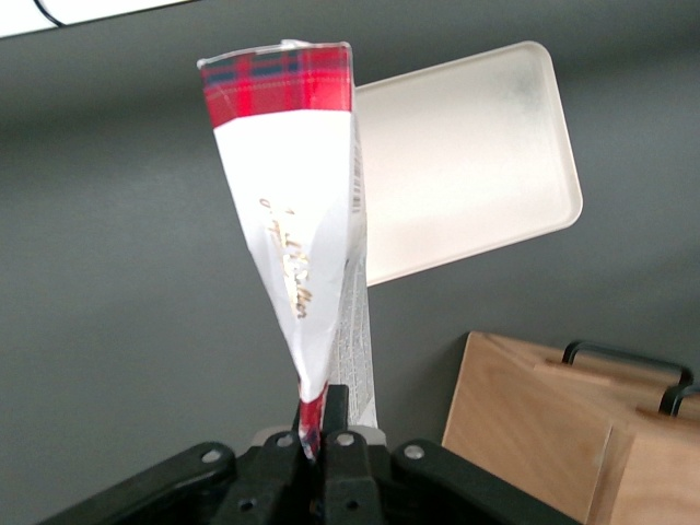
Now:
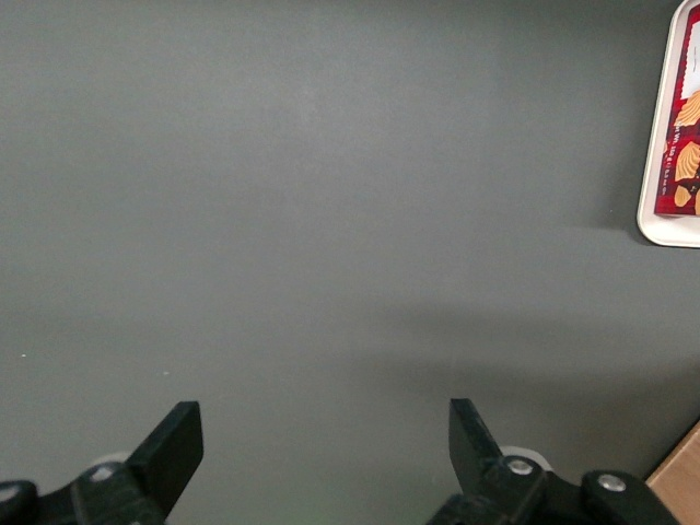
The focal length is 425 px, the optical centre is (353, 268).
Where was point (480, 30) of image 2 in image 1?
[155, 179]
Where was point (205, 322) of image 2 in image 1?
[20, 490]
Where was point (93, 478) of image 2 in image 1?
on the gripper
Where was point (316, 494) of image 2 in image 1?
out of view
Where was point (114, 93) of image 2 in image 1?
out of view
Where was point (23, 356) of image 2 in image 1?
out of view
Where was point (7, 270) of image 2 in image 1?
out of view
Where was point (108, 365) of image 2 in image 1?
out of view
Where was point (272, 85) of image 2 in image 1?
[3, 273]
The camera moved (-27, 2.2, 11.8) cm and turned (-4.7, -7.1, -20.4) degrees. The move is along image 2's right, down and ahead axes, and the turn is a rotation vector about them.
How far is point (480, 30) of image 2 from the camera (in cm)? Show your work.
Match in image 1: (155, 179)
Lens distortion: small
Without the rotation = (155, 179) rotated by (4.7, 7.1, 20.4) degrees = (258, 93)
Disparity in x = 258 - 480 = -222 px
Pixels from centre = 258 - 353 = -95 px
Depth = (focal length · move right - pixels from centre · move ahead) / disparity = (425 · (-27) - (-95) · 11.8) / (-222) = (-11475 - (-1121)) / (-222) = -10354 / (-222) = 46.6 cm
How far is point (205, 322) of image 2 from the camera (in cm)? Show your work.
Match in image 1: (20, 490)
Lens distortion: small
Without the rotation = (20, 490) rotated by (4.7, 7.1, 20.4) degrees = (62, 326)
Disparity in x = 62 - 205 = -143 px
Pixels from centre = 62 - 353 = -291 px
Depth = (focal length · move right - pixels from centre · move ahead) / disparity = (425 · (-27) - (-291) · 11.8) / (-143) = (-11475 - (-3433.8)) / (-143) = -8041.2 / (-143) = 56.2 cm
